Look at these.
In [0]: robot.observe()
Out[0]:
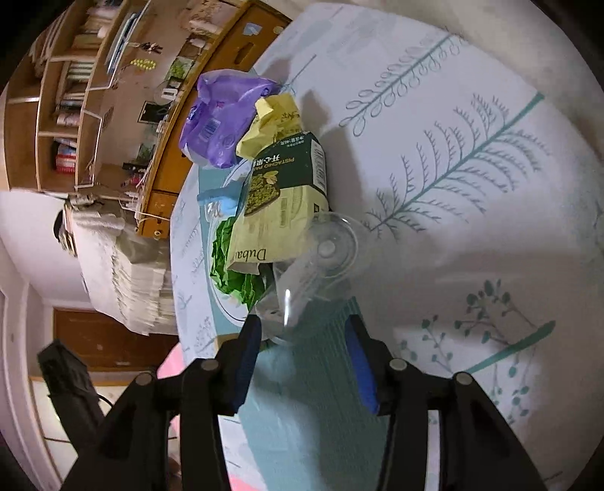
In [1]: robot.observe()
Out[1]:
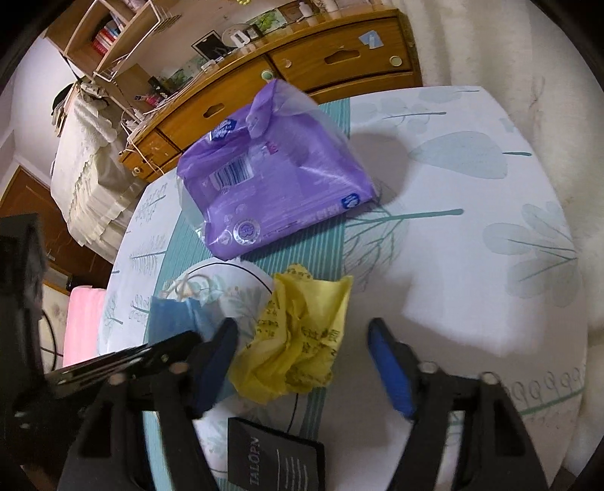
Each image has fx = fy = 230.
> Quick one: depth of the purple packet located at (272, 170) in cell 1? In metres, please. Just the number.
0.167
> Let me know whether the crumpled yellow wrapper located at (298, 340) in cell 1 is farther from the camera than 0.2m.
no
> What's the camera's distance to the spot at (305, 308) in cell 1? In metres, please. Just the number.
0.103
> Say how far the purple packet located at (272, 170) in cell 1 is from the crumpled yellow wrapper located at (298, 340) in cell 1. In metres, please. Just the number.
0.126
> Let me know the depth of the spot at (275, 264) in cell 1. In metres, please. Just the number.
0.175
